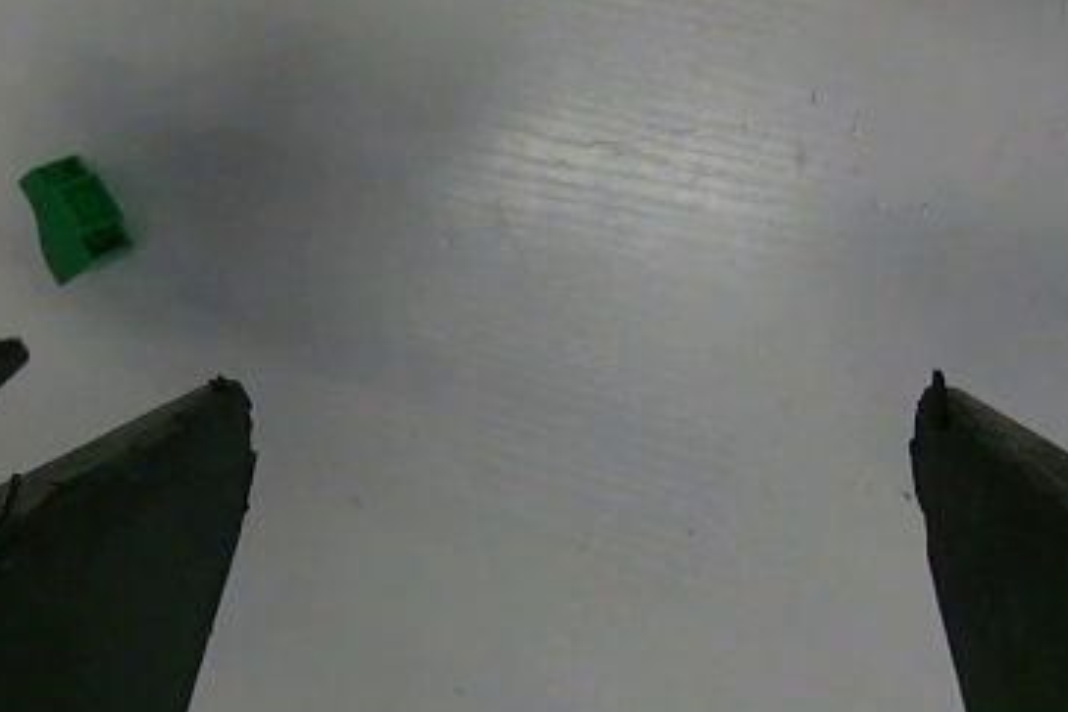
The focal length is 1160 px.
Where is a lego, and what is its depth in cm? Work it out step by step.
Position in the image: (75, 213)
Opposite edges: (45, 161), (96, 264)
Apparent size = √((96 − 45)² + (264 − 161)²) = 115 px
Physical size ≈ 3.3 cm
Depth = focal length × physical size / apparent size = 1160 × 3.3 / 115 = 33.3 cm
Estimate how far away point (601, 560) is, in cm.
31.5
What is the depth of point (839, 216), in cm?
25.5
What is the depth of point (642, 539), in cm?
30.7
